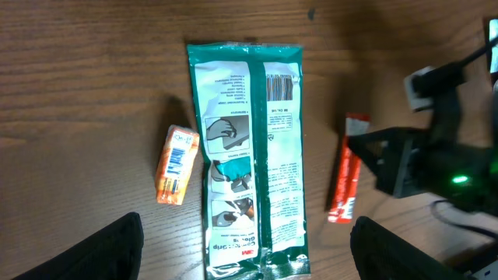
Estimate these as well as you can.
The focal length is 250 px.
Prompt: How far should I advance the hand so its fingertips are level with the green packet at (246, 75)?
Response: about 21.6cm

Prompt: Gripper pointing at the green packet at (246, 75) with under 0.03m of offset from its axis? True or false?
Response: true

